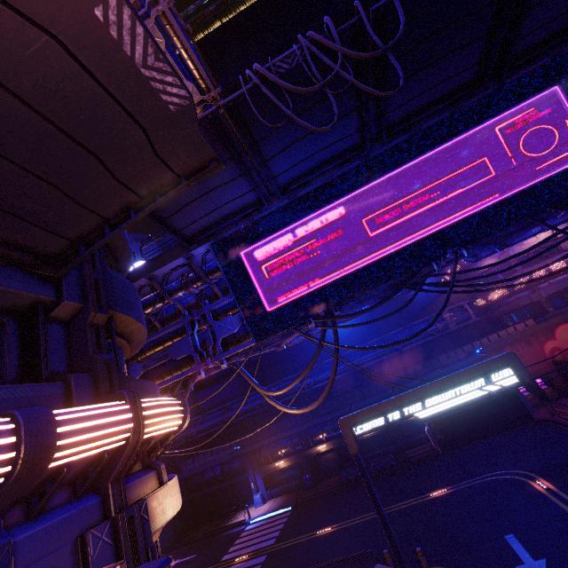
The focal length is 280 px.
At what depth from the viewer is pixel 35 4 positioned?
9.32ft

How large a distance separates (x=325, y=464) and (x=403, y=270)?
2782cm

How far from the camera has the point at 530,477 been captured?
15727mm

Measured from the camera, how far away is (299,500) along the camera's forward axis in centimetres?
2622

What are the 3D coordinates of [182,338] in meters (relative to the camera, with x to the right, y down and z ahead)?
(-4.39, 2.36, 12.27)

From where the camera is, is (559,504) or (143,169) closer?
(143,169)

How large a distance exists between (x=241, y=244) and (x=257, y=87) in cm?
529

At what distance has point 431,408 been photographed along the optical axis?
8.09 meters

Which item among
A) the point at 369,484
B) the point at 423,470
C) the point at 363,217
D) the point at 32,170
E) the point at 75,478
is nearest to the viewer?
the point at 32,170

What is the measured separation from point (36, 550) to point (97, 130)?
5799mm

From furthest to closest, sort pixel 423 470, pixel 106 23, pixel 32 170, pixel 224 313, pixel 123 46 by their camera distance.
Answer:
pixel 423 470
pixel 224 313
pixel 32 170
pixel 123 46
pixel 106 23

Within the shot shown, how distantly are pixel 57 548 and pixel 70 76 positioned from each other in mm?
6291

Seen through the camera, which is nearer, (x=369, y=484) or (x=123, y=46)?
(x=123, y=46)

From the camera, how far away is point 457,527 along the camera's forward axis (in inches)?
559

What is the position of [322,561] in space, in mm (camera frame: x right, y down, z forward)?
(2186, 15701, 16078)

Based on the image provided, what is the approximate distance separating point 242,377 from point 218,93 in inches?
1301

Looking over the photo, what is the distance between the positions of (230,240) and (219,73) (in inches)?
2555

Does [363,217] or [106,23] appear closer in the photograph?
[106,23]

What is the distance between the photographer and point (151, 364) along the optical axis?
12516mm

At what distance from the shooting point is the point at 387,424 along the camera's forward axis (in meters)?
8.30

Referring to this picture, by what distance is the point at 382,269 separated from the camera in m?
10.3

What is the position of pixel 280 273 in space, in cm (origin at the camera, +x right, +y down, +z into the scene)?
(-12, -39, 1095)

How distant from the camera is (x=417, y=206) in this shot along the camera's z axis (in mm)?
10094
